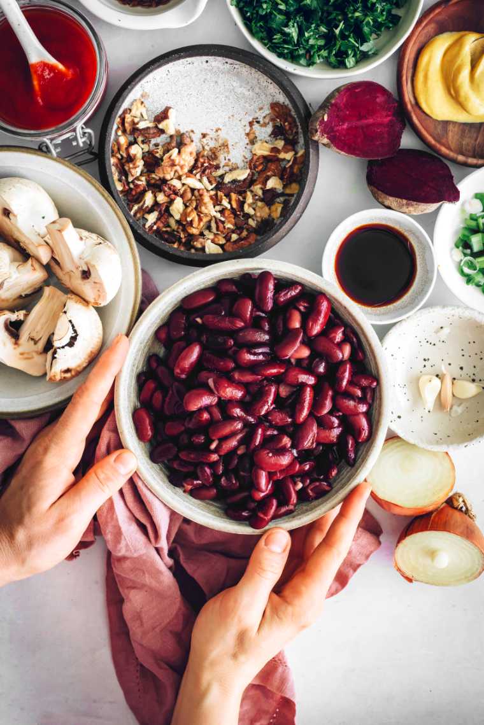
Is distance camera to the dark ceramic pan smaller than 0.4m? no
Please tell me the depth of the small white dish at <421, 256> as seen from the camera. 0.599m
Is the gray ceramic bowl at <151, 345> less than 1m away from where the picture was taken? yes
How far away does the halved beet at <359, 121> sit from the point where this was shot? 0.571m
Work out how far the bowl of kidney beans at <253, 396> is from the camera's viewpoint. 0.533m
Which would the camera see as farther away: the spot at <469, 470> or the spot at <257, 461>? the spot at <469, 470>
